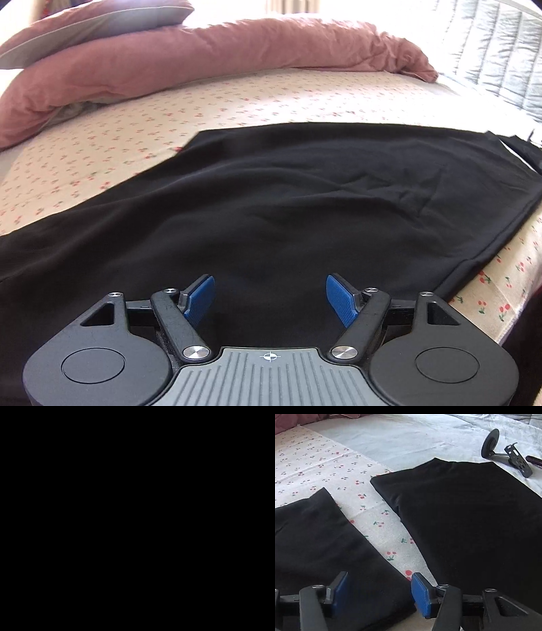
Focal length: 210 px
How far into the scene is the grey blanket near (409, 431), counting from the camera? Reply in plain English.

It's 22.8 inches away.

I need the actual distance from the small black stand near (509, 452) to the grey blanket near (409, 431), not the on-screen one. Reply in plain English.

The distance is about 11.4 inches.

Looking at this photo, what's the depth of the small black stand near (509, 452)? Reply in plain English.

Around 16.7 inches.

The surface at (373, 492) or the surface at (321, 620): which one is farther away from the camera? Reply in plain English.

That would be the surface at (373, 492).

